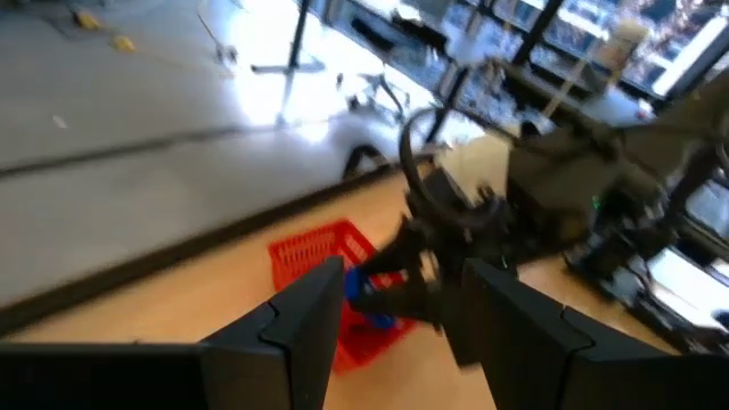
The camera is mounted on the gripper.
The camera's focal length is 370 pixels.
Are the gripper fingertips closer than 70 centimeters to the red basket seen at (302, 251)? yes
